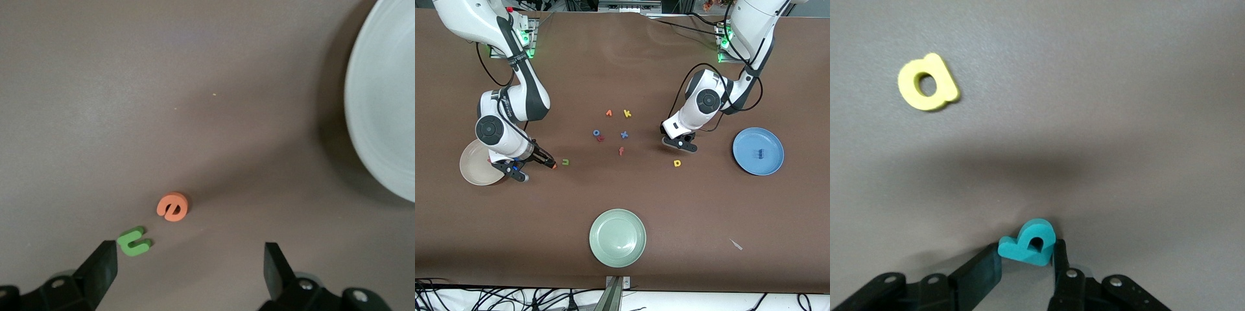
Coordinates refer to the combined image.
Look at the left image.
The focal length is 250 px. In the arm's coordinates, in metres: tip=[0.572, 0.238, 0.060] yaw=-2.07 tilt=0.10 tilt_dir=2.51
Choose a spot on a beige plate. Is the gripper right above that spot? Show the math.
Beige plate: pixel (389, 110)
Spot straight below the gripper: (197, 207)
Offset right in the picture: about 0.157 m
Offset up in the picture: about 0.086 m
Picture right, in the arm's axes = (cos(yaw), sin(yaw)) = (cos(-2.07), sin(-2.07)) = (-0.479, -0.878)
Picture up, in the arm's axes = (-sin(yaw), cos(yaw)) = (0.878, -0.479)
Move = offset right * picture right + offset up * picture up = 0.157 * (-0.479, -0.878) + 0.086 * (0.878, -0.479) = (0.000, -0.179) m
Target = tip + move = (0.572, 0.238) + (0.000, -0.179) = (0.572, 0.059) m
Distance to move = sqrt(0.000^2 + (-0.179)^2) = 0.179 m
Lined up (within 0.02 m)? 0.179 >= 0.02, so no
